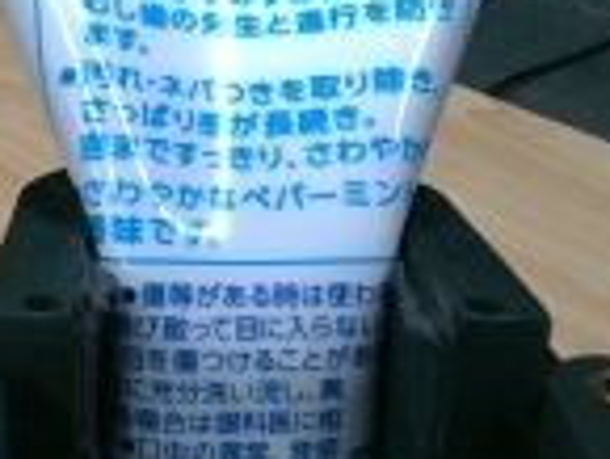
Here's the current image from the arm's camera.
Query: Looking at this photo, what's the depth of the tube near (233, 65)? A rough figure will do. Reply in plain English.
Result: Around 8 centimetres.
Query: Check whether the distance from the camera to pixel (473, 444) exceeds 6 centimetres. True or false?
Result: true
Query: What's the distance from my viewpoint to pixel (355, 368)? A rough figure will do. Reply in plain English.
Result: Looks like 9 centimetres.
